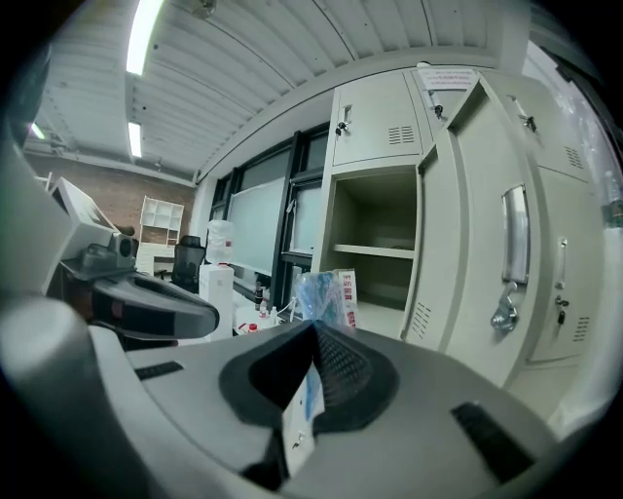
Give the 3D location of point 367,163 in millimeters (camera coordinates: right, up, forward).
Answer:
(147, 239, 365)

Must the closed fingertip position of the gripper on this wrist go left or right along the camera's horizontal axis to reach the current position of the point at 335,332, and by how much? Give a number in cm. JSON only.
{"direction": "right", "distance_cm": 2.0}

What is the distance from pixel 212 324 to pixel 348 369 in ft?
0.372

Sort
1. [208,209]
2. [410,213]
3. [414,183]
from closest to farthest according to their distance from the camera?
1. [414,183]
2. [410,213]
3. [208,209]

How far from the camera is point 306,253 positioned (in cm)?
141.8

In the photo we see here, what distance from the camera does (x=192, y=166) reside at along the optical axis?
289.7 cm

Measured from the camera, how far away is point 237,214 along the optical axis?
240.7cm

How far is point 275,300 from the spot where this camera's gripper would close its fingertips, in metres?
1.618

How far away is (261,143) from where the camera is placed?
1.928m

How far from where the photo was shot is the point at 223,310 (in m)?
1.342

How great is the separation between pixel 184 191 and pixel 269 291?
403.2cm

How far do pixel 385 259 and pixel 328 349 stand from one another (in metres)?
0.704

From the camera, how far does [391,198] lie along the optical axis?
1.822ft

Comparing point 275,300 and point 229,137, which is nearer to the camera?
point 275,300

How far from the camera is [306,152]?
1.658 metres

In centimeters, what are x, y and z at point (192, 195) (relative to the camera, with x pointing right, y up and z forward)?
(-352.1, 154.1, 338.1)

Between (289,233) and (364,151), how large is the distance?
4.167ft

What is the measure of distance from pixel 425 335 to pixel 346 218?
0.461 m

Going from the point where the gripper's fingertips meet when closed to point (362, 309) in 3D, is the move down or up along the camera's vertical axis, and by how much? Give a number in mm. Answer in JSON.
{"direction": "down", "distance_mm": 159}

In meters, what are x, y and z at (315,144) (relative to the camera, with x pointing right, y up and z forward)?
(0.013, 1.283, 1.594)

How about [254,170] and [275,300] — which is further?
[254,170]

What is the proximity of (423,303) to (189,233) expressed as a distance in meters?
4.881

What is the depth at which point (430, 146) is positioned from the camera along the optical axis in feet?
0.698

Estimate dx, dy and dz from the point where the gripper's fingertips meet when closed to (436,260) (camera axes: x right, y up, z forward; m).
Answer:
(0.221, 0.032, 0.110)

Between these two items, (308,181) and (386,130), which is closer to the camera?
(386,130)

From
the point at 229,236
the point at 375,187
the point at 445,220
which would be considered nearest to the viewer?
the point at 445,220

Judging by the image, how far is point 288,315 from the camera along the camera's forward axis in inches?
59.51
